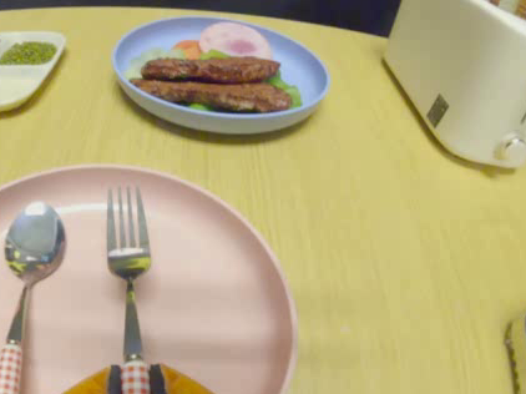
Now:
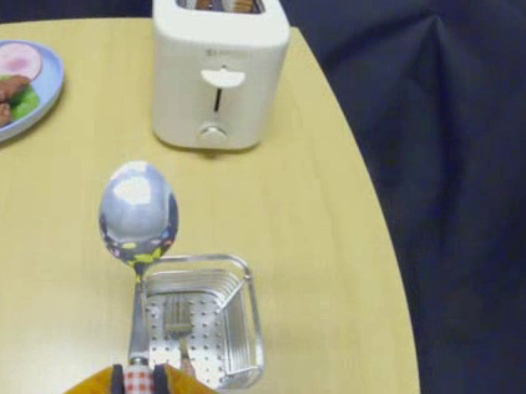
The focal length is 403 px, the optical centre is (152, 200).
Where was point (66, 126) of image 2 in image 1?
[339, 124]
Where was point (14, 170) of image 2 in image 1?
[307, 169]
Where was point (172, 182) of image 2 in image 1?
[473, 197]
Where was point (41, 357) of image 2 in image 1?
out of view
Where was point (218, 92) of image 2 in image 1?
out of view
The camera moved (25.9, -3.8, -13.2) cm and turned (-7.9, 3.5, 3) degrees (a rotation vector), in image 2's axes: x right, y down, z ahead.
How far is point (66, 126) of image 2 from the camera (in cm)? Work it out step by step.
Same point in image 1: (339, 124)
Lens distortion: too large to triangulate
Estimated depth ≈ 48.1 cm
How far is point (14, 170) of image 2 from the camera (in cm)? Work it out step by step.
Same point in image 1: (307, 169)
Lens distortion: too large to triangulate
Estimated depth ≈ 43.7 cm
